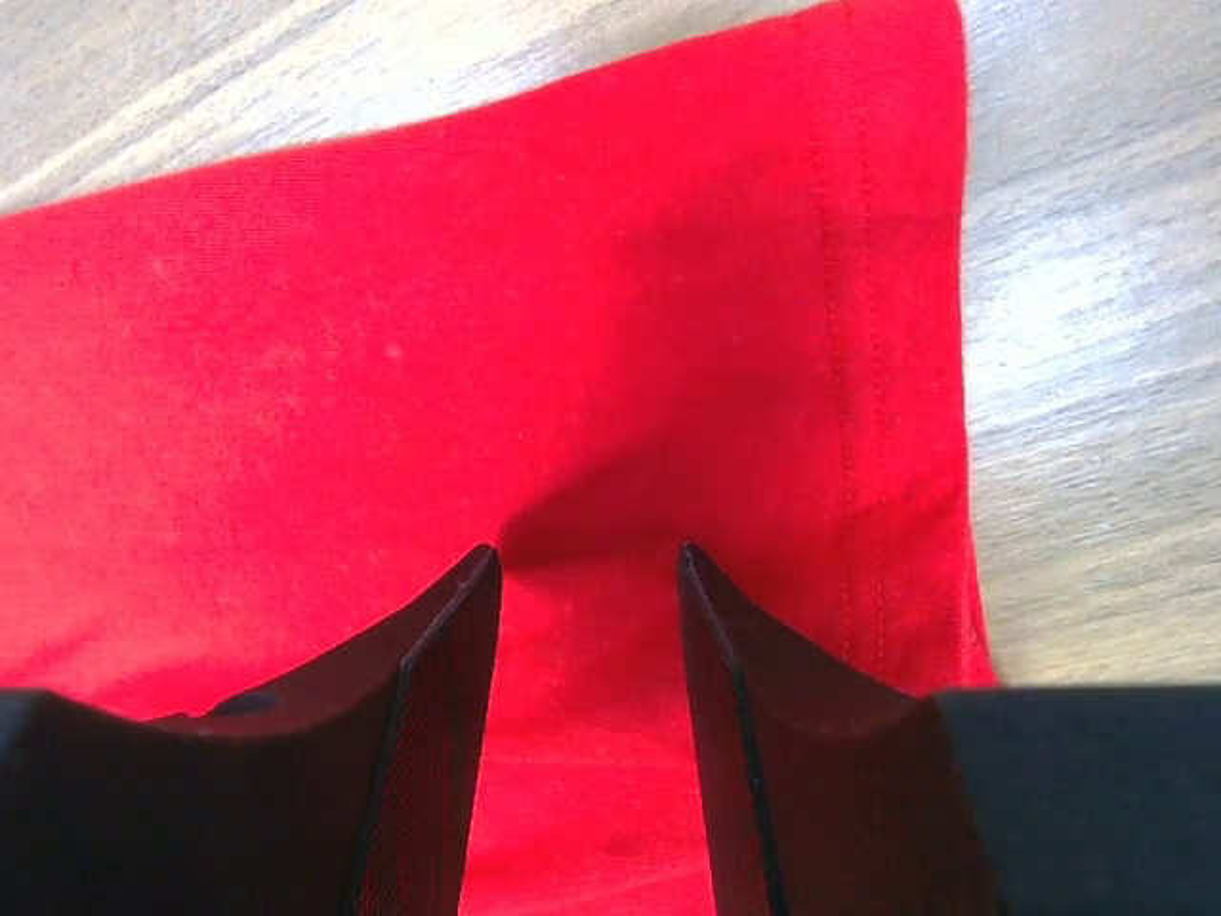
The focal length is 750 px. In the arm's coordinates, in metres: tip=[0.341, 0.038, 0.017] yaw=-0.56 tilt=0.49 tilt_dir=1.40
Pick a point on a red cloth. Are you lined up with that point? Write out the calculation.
Red cloth: at (607, 315)
Spot straight below the gripper: (589, 551)
Error right in the picture ≈ 0.005 m
Error up in the picture ≈ 0.048 m
Picture right, in the arm's axes = (cos(yaw), sin(yaw)) = (cos(-0.56), sin(-0.56)) = (0.847, -0.531)
Picture up, in the arm's axes = (-sin(yaw), cos(yaw)) = (0.531, 0.847)
Move = error right × picture right + error up × picture up = 0.005 × (0.847, -0.531) + 0.048 × (0.531, 0.847) = (0.030, 0.038) m
Goal = tip + move = (0.341, 0.038) + (0.030, 0.038) = (0.371, 0.076) m
Distance to move = √(0.030² + 0.038²) = 0.048 m
Lined up (within 0.02 m)? 0.048 ≥ 0.02, so no
